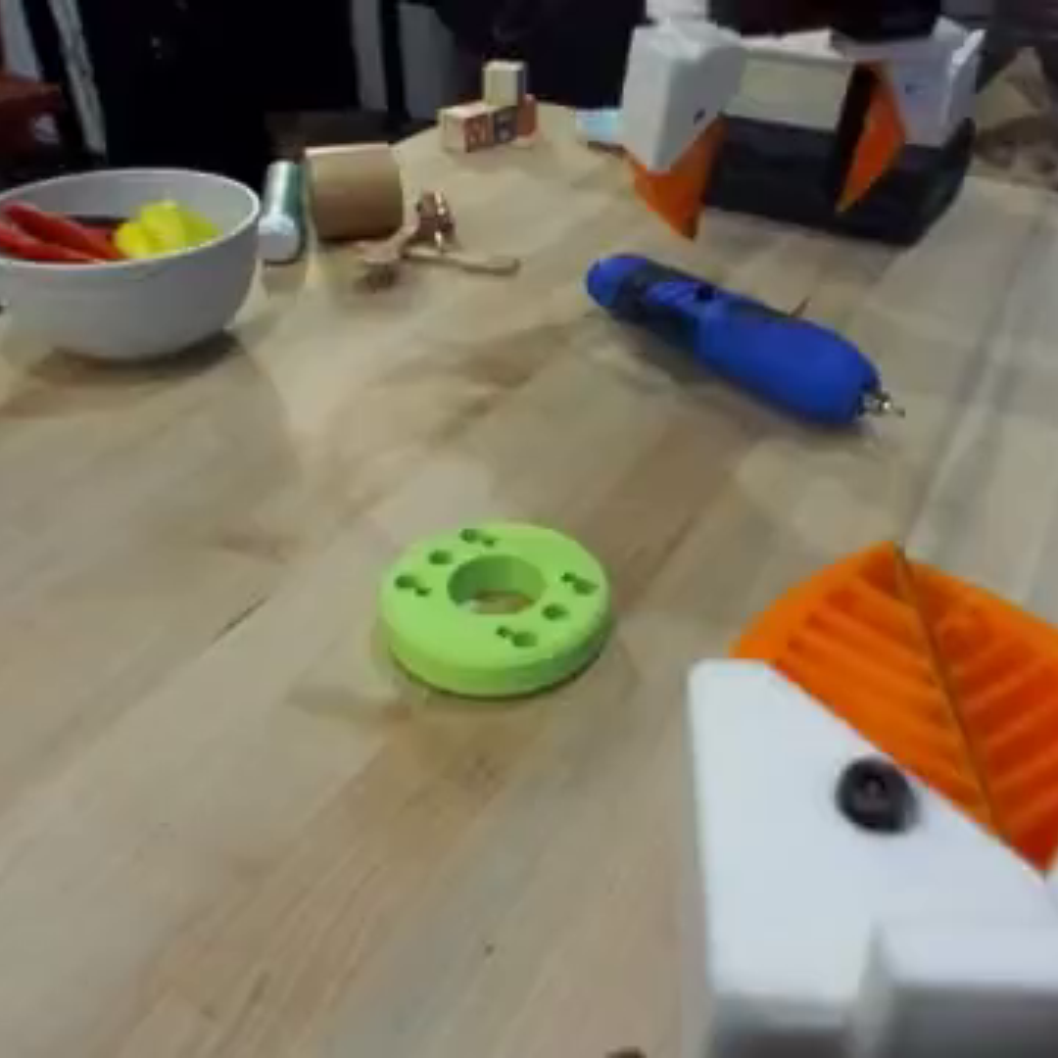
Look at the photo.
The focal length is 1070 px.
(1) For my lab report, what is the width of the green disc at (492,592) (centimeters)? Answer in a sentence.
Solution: The green disc at (492,592) is approximately 8.5 cm in width.
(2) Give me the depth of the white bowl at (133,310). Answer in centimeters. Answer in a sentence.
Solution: In camera coordinates, the white bowl at (133,310) has a depth of 54.8 cm.
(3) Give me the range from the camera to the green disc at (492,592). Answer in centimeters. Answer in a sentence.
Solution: Relative to the camera, the green disc at (492,592) sits at a depth of 43.6 cm.
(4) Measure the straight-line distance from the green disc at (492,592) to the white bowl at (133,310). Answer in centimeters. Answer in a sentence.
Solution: Measured in 3D, the distance from the green disc at (492,592) to the white bowl at (133,310) is 26.7 cm.
